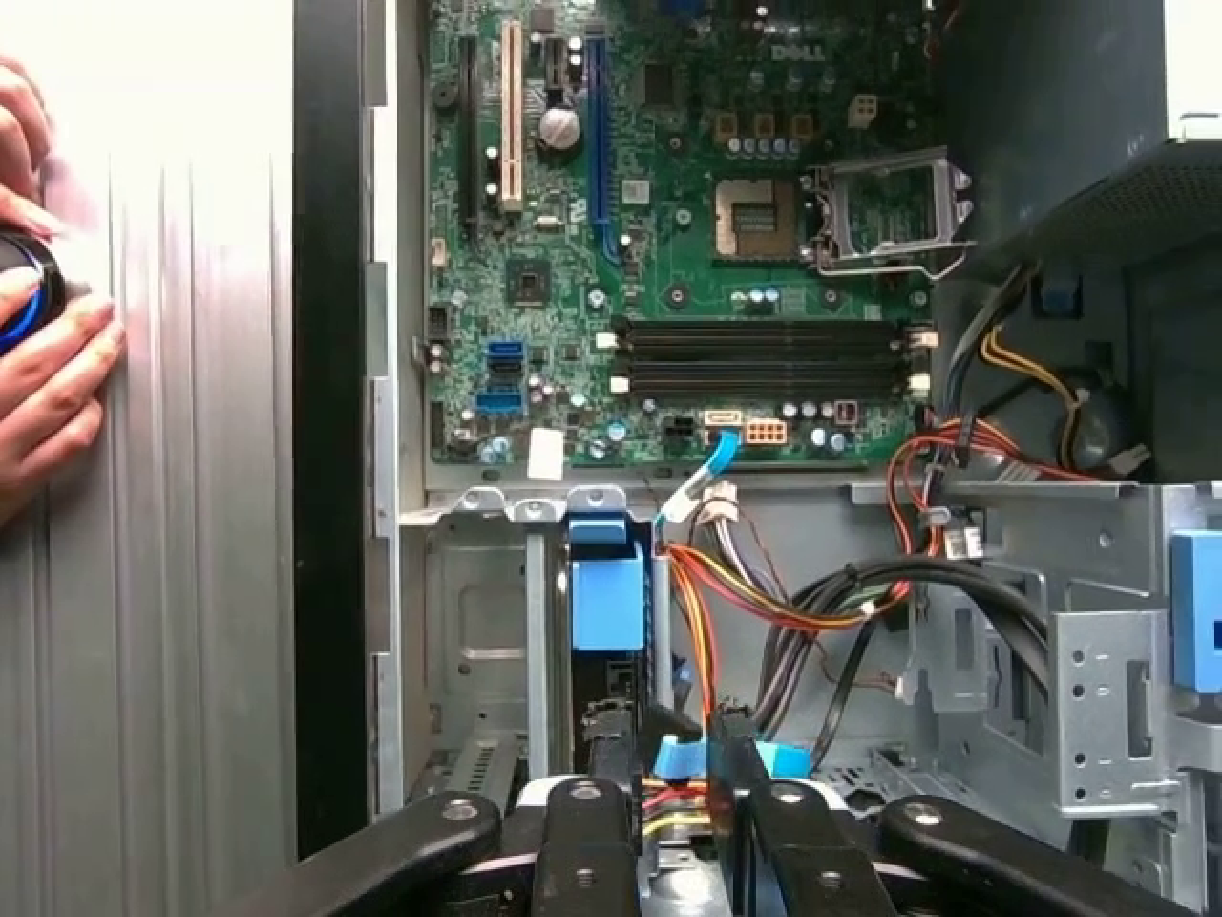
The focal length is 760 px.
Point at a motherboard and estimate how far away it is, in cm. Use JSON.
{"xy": [697, 209], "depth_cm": 36.9}
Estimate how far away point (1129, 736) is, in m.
0.22
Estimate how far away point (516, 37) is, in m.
0.36
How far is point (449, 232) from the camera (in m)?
0.36
